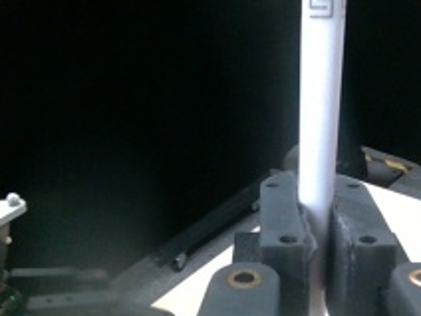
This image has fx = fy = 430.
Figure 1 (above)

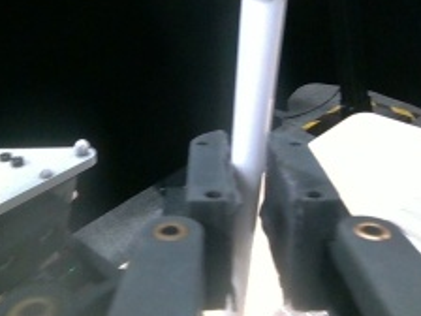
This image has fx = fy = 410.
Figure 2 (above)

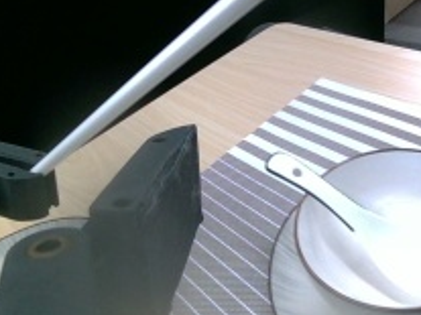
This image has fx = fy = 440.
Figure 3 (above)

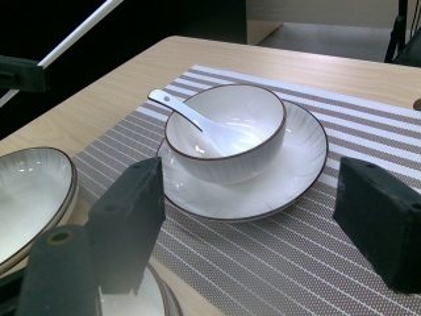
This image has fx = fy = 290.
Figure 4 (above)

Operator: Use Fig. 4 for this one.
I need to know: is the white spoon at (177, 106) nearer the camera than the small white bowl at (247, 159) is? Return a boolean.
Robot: false
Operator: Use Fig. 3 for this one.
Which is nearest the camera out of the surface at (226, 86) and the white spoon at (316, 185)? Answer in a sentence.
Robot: Between the white spoon at (316, 185) and the surface at (226, 86), the nearer to the camera turns out to be the white spoon at (316, 185).
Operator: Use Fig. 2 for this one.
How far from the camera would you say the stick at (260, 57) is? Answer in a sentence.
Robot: The stick at (260, 57) sits 0.08 m from the camera.
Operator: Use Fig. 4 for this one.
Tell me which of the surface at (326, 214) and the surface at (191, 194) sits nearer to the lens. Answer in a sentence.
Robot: The surface at (326, 214) and the surface at (191, 194) differ in depth, and the closer of them is the surface at (326, 214).
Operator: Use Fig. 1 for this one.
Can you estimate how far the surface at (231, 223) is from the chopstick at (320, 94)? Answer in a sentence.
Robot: The straight-line distance between the chopstick at (320, 94) and the surface at (231, 223) is 1.65 m.
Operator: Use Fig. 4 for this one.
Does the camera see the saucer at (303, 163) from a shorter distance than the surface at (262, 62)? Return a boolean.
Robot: true
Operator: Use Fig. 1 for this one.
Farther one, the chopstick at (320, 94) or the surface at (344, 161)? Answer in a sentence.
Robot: Comparing the chopstick at (320, 94) with the surface at (344, 161), the object at greater depth is the surface at (344, 161).
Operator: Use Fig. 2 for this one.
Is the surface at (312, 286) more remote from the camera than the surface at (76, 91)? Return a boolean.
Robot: false
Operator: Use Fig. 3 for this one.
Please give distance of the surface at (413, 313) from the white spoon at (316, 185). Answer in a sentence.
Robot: The actual distance between the surface at (413, 313) and the white spoon at (316, 185) is close to 0.10 m.
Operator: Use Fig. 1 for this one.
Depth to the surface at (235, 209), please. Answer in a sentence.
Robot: Relative to the camera, the surface at (235, 209) sits at a depth of 1.70 m.
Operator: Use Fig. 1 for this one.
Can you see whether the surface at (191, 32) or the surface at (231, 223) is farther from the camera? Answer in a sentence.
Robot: Of the pair the surface at (191, 32) and the surface at (231, 223), the one farther out is the surface at (231, 223).
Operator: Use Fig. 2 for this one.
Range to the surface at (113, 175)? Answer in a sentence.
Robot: From the lens, the surface at (113, 175) is about 1.39 m away.
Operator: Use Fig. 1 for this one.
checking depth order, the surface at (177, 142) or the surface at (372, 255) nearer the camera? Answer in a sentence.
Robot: Measured from the camera, the closer of the surface at (177, 142) and the surface at (372, 255) is the surface at (372, 255).
